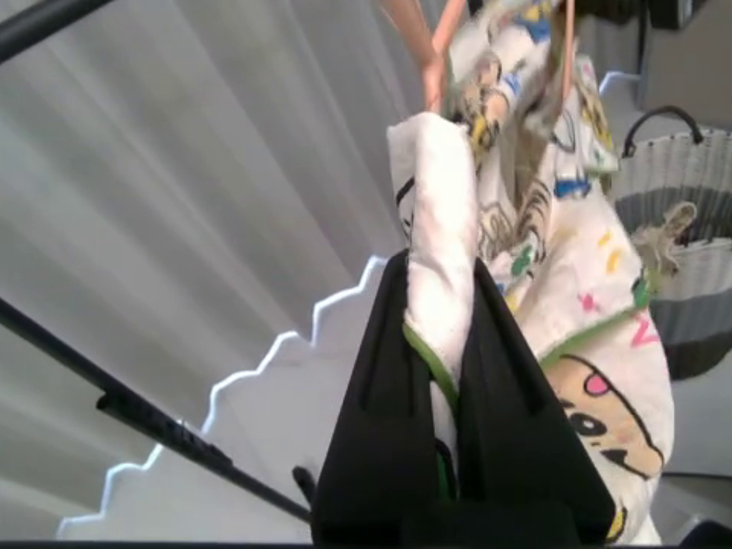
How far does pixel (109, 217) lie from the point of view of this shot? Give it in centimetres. Approximately 114 centimeters.
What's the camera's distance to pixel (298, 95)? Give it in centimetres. Around 123 centimeters.
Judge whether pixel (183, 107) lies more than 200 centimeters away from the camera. no
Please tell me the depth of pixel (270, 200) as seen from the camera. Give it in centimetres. Roughly 134 centimeters from the viewpoint.
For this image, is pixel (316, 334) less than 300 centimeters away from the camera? yes
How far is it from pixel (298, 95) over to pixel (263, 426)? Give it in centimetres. I get 92 centimeters.
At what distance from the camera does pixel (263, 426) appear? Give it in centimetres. Its depth is about 146 centimeters.
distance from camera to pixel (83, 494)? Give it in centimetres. Around 142 centimeters.
